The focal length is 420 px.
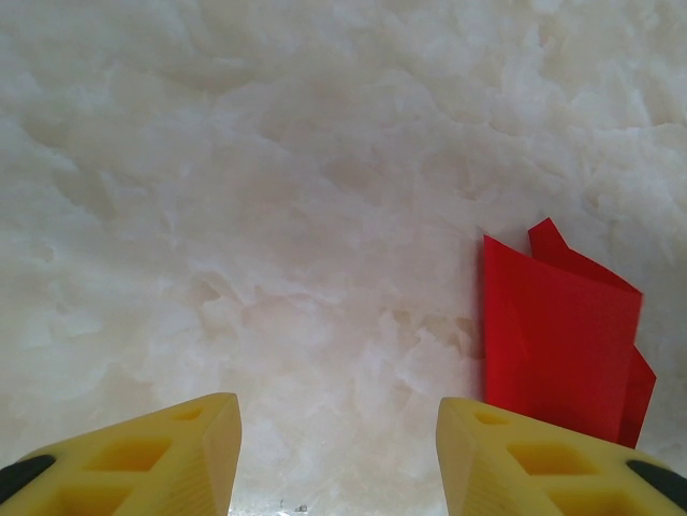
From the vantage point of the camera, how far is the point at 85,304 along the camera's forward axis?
0.176 m

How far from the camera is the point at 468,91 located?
0.768 ft

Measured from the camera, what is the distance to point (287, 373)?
0.649ft

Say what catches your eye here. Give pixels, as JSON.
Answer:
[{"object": "paper", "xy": [558, 344]}]

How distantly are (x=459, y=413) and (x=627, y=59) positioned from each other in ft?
0.970

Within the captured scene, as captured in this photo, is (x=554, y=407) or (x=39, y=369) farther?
(x=554, y=407)

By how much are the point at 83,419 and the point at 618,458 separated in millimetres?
188

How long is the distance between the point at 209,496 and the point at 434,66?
0.744ft

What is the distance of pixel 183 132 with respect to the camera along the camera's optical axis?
7.52 inches

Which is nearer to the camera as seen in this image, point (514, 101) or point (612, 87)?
point (514, 101)

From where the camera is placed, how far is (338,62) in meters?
0.214

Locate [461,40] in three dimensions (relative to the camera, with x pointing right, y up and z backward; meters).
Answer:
(0.070, 0.124, -0.235)

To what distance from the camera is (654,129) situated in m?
0.272

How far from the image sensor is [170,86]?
0.625 ft

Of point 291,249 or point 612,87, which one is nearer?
point 291,249

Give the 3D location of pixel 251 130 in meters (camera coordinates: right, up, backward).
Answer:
(-0.040, 0.062, -0.200)

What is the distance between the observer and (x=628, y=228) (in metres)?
0.261

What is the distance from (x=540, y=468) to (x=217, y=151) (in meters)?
0.175
